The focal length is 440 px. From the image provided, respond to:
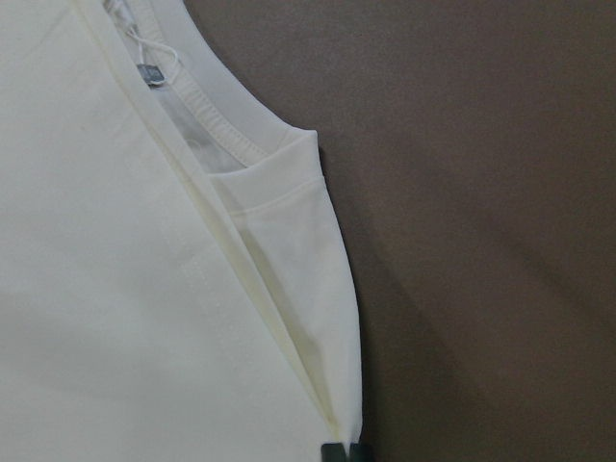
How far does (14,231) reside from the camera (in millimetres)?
243

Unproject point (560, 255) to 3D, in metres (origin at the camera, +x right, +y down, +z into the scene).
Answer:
(0.102, 0.011, 0.181)

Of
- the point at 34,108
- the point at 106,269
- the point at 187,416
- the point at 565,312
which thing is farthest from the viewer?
the point at 34,108

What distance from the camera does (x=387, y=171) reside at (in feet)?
0.667

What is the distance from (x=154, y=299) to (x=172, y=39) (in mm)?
141

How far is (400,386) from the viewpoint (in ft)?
0.609

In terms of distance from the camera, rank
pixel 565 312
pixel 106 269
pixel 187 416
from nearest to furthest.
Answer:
pixel 565 312, pixel 187 416, pixel 106 269

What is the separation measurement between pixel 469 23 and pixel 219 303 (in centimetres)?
17.5

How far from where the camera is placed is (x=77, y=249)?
23.2 cm

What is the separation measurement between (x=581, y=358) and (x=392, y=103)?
5.24 inches

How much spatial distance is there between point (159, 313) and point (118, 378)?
36 millimetres

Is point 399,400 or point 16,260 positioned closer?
point 399,400

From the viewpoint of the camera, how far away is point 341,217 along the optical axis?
0.205 meters

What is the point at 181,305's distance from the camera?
0.701 ft

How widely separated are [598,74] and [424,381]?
0.151m

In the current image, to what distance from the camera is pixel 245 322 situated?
20.0cm

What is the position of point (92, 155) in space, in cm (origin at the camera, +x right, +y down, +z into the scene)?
(-11.7, -4.0, 24.1)

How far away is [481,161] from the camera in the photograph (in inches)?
7.68

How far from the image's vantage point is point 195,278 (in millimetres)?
214

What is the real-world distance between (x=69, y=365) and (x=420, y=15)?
0.242 metres

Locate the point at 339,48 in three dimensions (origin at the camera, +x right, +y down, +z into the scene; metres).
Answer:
(0.015, -0.089, 0.220)

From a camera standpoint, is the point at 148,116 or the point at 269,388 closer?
the point at 269,388
